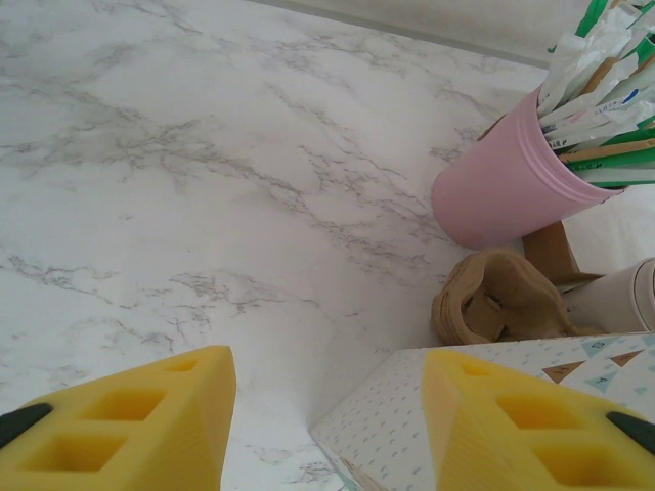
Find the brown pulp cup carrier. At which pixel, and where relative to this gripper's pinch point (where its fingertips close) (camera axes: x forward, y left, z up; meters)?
[496, 305], offset (0.286, -0.163, -0.028)

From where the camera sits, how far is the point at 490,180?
1.160 feet

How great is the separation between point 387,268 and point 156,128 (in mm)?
263

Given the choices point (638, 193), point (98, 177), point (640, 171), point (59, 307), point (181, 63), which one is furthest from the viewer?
point (638, 193)

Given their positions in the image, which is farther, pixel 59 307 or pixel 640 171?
pixel 59 307

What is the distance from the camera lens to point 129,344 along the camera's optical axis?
318 mm

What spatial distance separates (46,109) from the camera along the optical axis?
14.02 inches

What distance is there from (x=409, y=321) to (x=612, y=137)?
223 mm

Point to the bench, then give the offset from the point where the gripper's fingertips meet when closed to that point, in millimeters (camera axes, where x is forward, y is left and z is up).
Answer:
(206, 153), offset (290, 116, 118)

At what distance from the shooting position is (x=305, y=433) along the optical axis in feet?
1.09

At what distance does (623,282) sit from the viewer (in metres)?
0.35

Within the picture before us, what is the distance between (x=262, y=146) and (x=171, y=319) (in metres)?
0.19

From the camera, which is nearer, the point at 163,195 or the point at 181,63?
the point at 163,195

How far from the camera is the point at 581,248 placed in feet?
1.34

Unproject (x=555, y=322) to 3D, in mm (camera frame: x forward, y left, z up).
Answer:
(355, -206, -70)

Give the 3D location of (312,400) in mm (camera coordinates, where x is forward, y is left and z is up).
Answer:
(343, 11, -134)

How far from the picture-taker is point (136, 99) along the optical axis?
383 millimetres

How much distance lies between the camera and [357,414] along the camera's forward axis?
0.939 ft

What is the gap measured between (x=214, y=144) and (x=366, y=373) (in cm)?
26.2
